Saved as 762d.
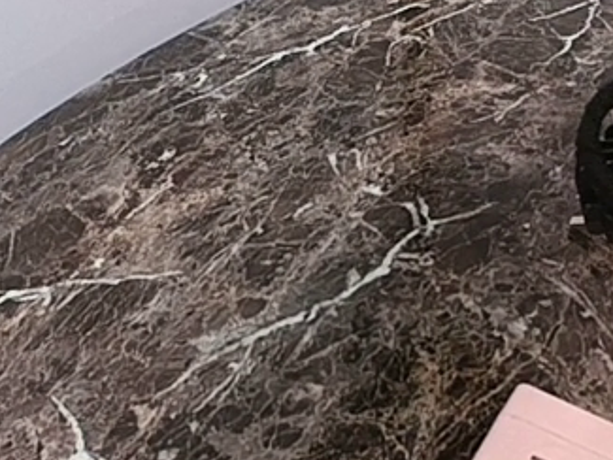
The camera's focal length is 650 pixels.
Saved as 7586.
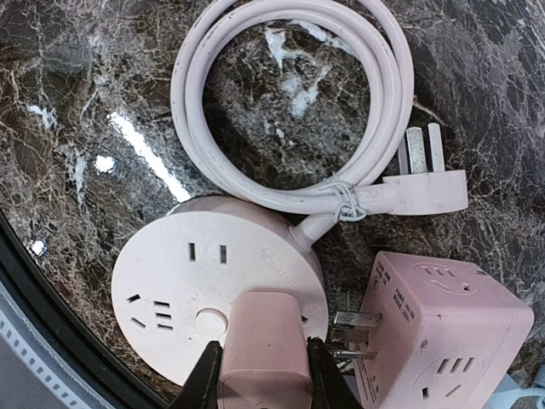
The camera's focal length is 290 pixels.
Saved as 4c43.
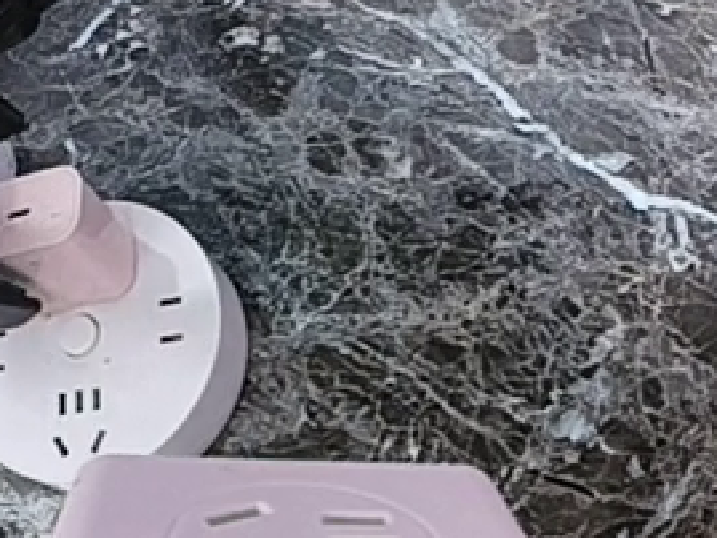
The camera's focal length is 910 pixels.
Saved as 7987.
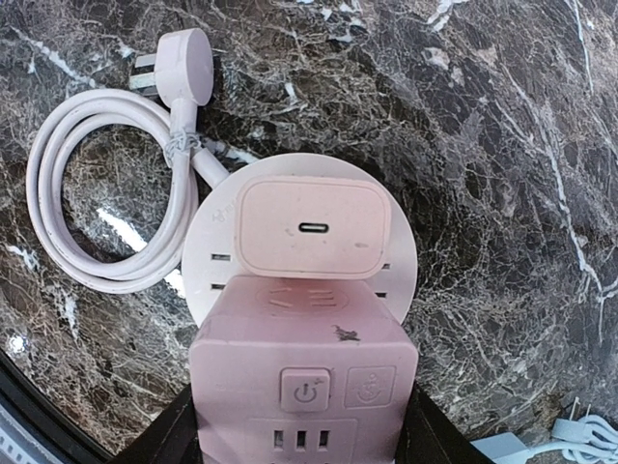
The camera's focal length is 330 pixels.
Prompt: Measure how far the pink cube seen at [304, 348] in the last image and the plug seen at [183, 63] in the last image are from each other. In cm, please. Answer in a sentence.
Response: It comes to 11 cm.

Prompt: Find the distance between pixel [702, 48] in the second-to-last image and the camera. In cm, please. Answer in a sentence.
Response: I'd say 33 cm.

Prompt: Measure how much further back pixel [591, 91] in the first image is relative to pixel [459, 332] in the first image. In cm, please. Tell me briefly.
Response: Looks like 14 cm.

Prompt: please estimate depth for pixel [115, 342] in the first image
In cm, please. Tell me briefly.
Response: 36 cm from the camera.

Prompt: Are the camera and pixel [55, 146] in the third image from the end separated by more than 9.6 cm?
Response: yes

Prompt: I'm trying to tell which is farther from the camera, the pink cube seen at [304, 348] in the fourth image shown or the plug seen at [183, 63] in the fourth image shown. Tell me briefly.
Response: the plug

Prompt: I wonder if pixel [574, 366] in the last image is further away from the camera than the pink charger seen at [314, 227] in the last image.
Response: yes

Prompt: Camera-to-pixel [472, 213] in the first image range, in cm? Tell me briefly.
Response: Maybe 39 cm.

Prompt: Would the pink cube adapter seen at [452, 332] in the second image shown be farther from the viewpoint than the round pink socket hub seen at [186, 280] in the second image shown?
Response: no

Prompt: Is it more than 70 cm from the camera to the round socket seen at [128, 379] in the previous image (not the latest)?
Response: no

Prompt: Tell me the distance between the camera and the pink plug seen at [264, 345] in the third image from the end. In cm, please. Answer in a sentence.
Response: The camera is 8 cm from the pink plug seen at [264, 345] in the third image from the end.

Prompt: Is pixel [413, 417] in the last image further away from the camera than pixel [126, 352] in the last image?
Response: no

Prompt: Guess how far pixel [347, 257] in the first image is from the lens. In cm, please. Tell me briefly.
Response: 38 cm, roughly.

